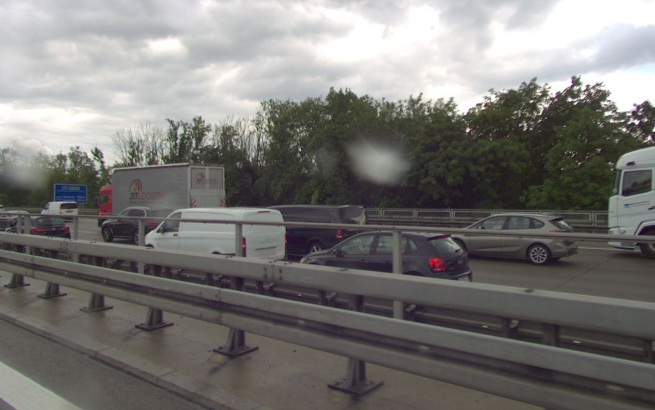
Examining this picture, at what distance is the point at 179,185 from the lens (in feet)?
88.5

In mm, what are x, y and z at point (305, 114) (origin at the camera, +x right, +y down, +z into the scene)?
(-3097, -12165, 68576)

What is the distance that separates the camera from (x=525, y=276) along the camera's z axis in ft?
43.8

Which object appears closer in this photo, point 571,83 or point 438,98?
point 571,83

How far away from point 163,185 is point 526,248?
1980 cm

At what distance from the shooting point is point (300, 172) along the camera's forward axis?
224 feet

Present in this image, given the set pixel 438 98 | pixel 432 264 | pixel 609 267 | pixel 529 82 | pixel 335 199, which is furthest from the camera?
pixel 438 98

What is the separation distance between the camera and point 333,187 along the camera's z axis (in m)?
45.3

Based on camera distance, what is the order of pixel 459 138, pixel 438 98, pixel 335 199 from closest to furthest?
pixel 459 138, pixel 335 199, pixel 438 98

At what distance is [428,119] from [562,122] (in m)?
10.6

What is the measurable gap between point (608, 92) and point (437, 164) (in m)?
13.2

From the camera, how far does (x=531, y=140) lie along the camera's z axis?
3732cm

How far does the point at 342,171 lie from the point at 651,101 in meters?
24.2

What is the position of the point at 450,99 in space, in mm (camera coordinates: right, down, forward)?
(11132, -9321, 45897)

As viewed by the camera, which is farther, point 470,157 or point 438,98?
point 438,98

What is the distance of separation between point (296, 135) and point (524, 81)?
3301 cm

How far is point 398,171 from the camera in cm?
3668

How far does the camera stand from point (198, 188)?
2626cm

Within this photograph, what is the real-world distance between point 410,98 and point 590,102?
14.8 metres

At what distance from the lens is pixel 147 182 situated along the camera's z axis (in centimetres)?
2877

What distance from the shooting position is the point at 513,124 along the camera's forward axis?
117 feet

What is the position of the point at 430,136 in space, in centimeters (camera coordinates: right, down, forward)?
(801, -519, 3930)

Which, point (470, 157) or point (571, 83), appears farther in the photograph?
point (571, 83)
